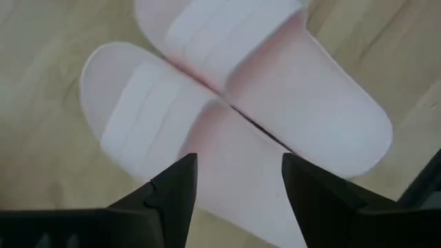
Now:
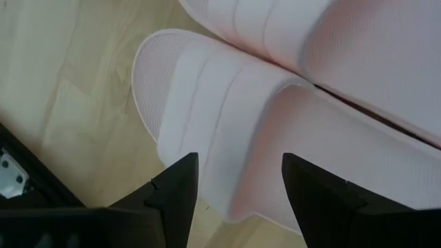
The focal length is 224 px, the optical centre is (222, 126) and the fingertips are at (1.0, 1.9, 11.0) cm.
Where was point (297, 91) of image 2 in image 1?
[218, 108]
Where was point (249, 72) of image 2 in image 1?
[189, 92]
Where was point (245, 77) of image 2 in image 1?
[185, 95]
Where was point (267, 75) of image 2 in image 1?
[201, 95]
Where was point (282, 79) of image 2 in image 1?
[211, 99]
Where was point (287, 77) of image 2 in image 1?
[214, 98]
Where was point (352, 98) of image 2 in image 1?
[253, 117]
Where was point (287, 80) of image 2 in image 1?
[214, 101]
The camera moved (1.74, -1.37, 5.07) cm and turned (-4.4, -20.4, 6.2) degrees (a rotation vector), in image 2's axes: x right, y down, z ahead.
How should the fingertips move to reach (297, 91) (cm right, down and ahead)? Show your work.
Same point in image 1: (218, 108)
Lens distortion: small
Corrected for the turn = (218, 108) rotated by (4.4, 20.4, -6.2) degrees = (298, 85)
Disparity in y = 85 - 91 = -6 px, too small to triangulate
Depth by eye ≈ 15.1 cm
Right of the camera = (x - centre x) · depth / focal length = (297 - 222) · 15.1 / 224 = 5.1 cm
Down from the camera = (y - centre y) · depth / focal length = (91 - 126) · 15.1 / 224 = -2.4 cm
Offset = (right, down, depth) - fingertips = (5.1, -2.4, 15.1) - (1.0, 1.9, 11.0) = (4.1, -4.3, 4.1) cm
Would closing now pinch that exact spot? no
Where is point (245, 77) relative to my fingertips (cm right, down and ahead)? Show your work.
Same point in image 1: (185, 95)
Lens distortion: small
Corrected for the turn = (185, 95) rotated by (4.4, 20.4, -6.2) degrees = (261, 77)
Disparity in x = 261 - 245 = 16 px
Pixels from centre = 261 - 222 = 39 px
Depth = (focal length · move right - pixels from centre · move ahead) / disparity = (224 · 1.74 - 39 · 5.07) / 16 = (389.76 - 197.73) / 16 = 192.03 / 16 = 12.0 cm
Right of the camera = (x - centre x) · depth / focal length = (245 - 222) · 12.0 / 224 = 1.2 cm
Down from the camera = (y - centre y) · depth / focal length = (77 - 126) · 12.0 / 224 = -2.6 cm
Offset = (right, down, depth) - fingertips = (1.2, -2.6, 12.0) - (1.0, 1.9, 11.0) = (0.2, -4.5, 1.0) cm
Would closing now pinch that exact spot? no
